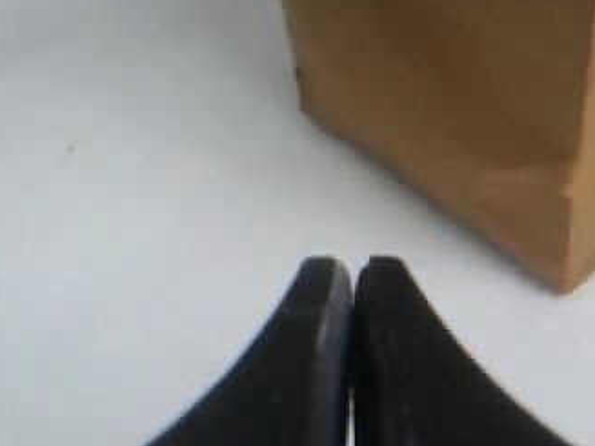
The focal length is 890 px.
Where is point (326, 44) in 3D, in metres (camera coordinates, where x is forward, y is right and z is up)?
(0.472, 0.015, 0.095)

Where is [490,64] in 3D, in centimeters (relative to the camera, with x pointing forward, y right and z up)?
(37.3, 8.2, 6.7)

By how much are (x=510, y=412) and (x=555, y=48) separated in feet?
0.917

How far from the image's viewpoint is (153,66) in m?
0.614

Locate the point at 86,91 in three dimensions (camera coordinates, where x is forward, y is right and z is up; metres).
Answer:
(0.607, -0.142, 0.089)

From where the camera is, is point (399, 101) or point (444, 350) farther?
point (399, 101)

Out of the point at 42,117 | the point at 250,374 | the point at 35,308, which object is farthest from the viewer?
the point at 42,117

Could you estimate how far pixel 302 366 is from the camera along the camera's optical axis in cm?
9.2

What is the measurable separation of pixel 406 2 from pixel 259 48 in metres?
0.230

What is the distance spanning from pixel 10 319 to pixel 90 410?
3.07 inches

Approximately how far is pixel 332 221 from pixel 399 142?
6.0 cm

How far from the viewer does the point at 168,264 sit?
49.7 centimetres

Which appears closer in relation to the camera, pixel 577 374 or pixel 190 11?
pixel 577 374

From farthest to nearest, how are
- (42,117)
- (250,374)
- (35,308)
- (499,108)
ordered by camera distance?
(42,117) → (35,308) → (499,108) → (250,374)

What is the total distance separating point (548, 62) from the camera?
34.5 centimetres

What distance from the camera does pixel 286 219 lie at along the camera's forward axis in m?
0.505

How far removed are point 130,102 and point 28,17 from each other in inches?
5.79

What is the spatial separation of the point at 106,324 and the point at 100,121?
162 mm

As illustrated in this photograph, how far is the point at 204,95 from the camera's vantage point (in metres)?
0.585

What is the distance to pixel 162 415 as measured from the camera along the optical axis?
437mm

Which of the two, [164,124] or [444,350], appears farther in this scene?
[164,124]

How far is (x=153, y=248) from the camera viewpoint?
50.6 cm

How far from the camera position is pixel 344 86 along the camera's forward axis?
0.483m
